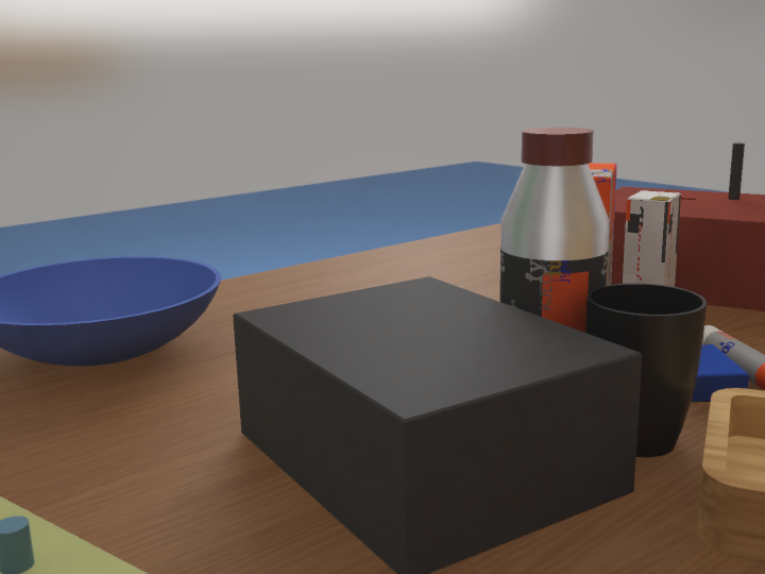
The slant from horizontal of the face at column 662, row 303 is 89°.
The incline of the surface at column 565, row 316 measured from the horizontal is 90°.
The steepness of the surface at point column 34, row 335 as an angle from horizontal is 63°.
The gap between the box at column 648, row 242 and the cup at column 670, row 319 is 0.14 m.
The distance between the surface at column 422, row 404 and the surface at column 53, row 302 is 0.34 m.
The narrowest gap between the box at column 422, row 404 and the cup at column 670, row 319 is 0.01 m.
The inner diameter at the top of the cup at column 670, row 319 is 0.04 m.
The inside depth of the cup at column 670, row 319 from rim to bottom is 0.06 m.
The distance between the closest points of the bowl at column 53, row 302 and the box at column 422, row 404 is 0.09 m.
